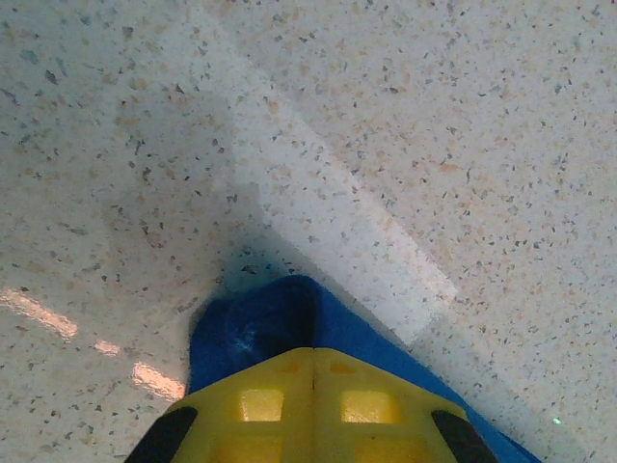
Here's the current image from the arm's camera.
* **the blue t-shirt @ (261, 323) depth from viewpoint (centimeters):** 13.0
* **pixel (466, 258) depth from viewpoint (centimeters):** 16.4
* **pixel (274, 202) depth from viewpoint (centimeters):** 13.2
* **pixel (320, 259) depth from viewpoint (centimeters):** 14.3
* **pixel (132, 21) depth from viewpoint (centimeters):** 10.7
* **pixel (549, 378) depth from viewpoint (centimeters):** 20.3
